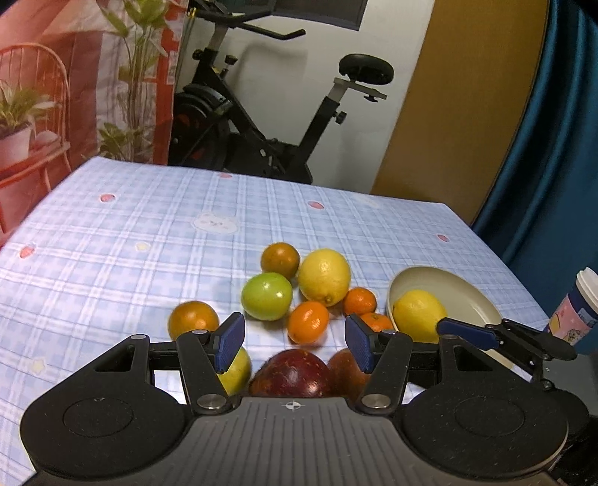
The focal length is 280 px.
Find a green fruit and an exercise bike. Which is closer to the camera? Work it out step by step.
Green fruit: at (266, 296), depth: about 23.4 cm
Exercise bike: at (206, 108), depth: about 99.1 cm
Depths: 23.4 < 99.1
Closer: green fruit
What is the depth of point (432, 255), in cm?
42.7
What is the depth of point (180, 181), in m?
0.43
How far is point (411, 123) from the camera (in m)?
0.58
